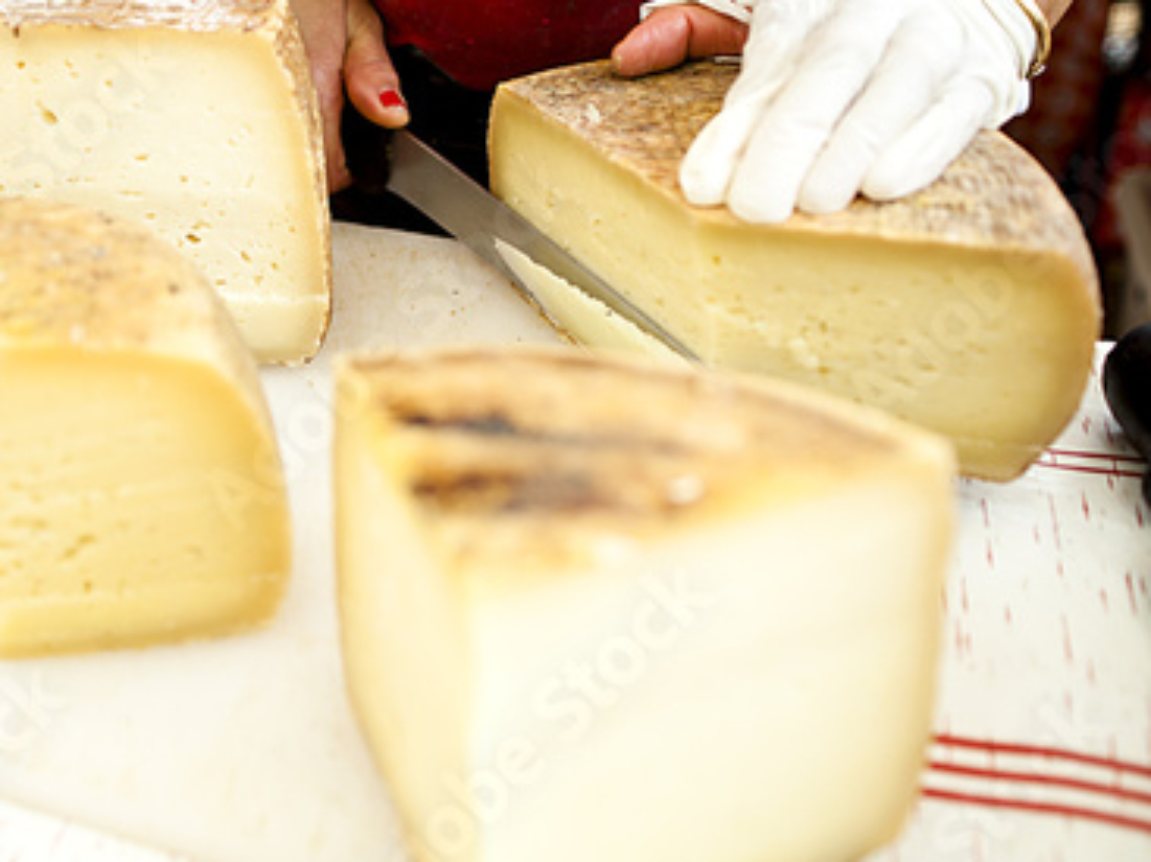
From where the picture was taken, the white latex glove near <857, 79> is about 22 inches away.
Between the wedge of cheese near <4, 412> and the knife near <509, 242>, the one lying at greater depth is the knife.
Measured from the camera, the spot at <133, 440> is 19 inches away.
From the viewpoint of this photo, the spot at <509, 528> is 16 inches away.
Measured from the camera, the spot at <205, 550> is 20 inches away.
